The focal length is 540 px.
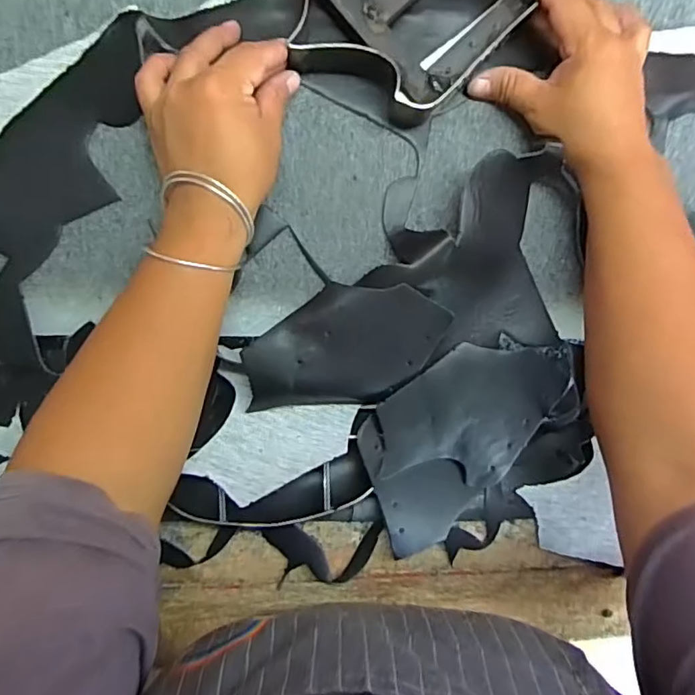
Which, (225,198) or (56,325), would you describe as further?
(56,325)

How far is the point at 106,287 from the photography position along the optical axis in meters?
0.376

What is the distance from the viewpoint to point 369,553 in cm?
41.5

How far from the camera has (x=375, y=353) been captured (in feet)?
1.250

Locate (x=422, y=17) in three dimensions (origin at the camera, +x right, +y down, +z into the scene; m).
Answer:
(0.054, -0.238, 0.387)

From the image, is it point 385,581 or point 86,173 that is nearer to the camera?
point 86,173

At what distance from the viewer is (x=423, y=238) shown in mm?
387

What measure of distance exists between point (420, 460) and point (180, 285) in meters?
0.213

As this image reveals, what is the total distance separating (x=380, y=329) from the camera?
37.6cm

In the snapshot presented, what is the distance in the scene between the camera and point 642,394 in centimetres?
32.3

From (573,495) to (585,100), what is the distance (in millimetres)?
290

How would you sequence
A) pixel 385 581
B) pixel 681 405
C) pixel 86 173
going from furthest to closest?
pixel 385 581 → pixel 86 173 → pixel 681 405

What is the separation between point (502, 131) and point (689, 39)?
6.30 inches

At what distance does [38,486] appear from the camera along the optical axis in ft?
0.919

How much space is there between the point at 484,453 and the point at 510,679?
0.616 feet

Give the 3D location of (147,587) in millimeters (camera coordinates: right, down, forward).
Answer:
(-108, 130, 288)

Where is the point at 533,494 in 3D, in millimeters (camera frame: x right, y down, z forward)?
(148, 117, 426)

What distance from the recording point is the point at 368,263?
394mm

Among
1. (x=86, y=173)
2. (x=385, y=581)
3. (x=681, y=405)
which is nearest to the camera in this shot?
(x=681, y=405)

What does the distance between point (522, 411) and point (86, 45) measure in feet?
1.316

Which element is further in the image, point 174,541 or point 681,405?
point 174,541

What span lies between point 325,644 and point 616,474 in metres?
0.210

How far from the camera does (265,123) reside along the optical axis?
0.341 m
